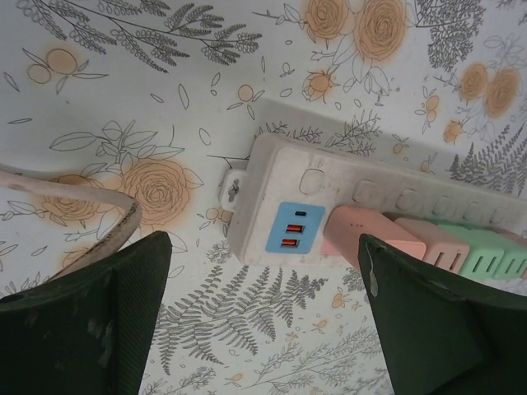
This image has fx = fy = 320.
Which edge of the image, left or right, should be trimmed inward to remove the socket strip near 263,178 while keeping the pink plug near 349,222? left
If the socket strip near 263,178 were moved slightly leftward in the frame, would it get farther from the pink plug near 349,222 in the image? yes
